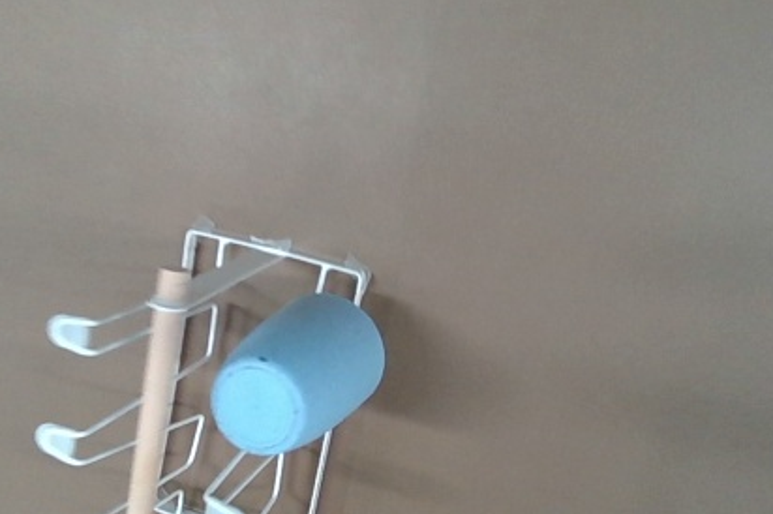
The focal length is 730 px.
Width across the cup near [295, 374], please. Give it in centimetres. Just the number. 7.0
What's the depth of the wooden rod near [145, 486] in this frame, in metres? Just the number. 0.382
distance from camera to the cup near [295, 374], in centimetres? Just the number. 36.4
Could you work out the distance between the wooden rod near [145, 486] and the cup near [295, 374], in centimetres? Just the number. 10.2
